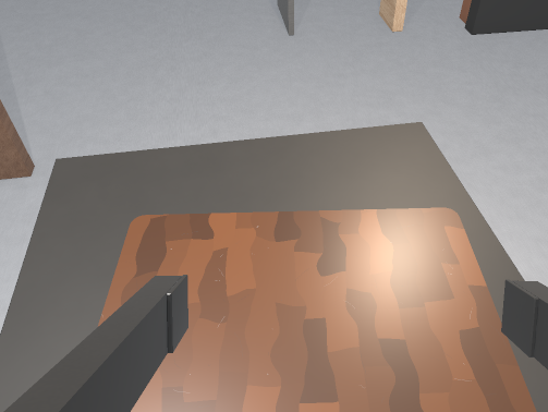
Does the camera see the spot at (236, 23) at a greater distance than the spot at (438, 165)? True or false? true
how far away is the spot at (180, 366) from the camera in this shot
(Unit: inches) Just the number. 18
Tell me: the spot at (480, 268) or the spot at (396, 58), which is nearer the camera? spot at (480, 268)
Depth-wise, which is further back, the spot at (467, 89) or the spot at (247, 387)? spot at (467, 89)
